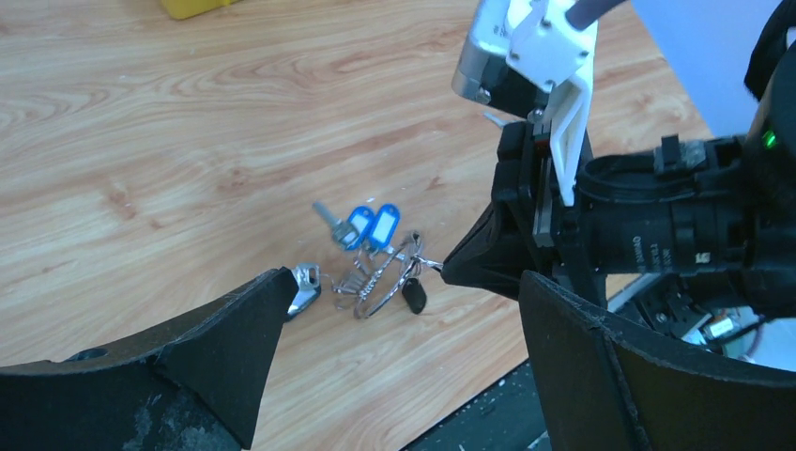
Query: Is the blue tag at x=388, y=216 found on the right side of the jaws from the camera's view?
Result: No
